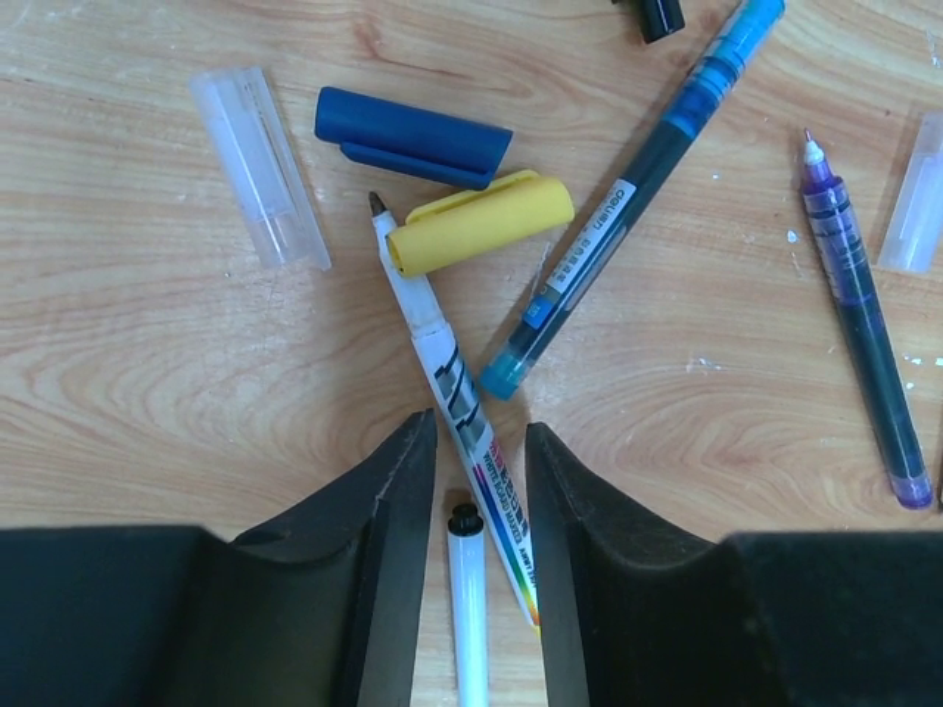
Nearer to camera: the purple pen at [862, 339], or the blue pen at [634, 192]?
The blue pen.
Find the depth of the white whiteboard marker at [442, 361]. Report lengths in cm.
13.7 cm.
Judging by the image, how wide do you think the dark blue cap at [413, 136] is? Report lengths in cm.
1.4 cm.
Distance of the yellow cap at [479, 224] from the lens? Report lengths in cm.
12.5 cm.
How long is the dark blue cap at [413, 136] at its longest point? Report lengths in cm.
4.0 cm.
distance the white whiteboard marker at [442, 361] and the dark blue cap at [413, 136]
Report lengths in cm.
5.1 cm.
